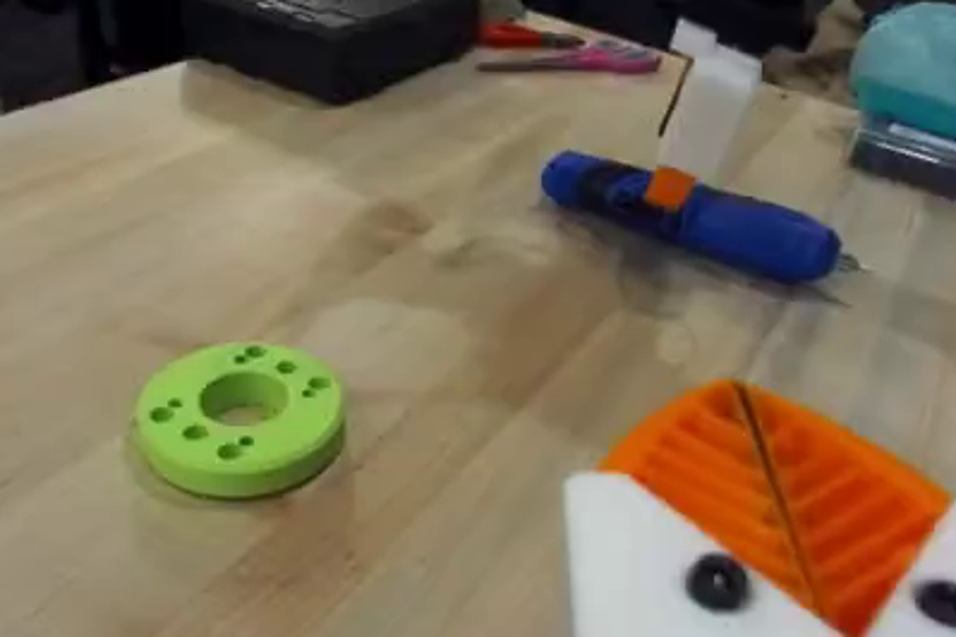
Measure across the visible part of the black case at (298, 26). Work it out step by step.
True span ≈ 26.4 cm
Edge pixels: (185, 26), (478, 26)
Apparent span = 478 - 185 = 293 px
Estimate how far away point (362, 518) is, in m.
0.369
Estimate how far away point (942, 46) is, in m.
0.737
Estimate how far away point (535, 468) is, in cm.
40.9
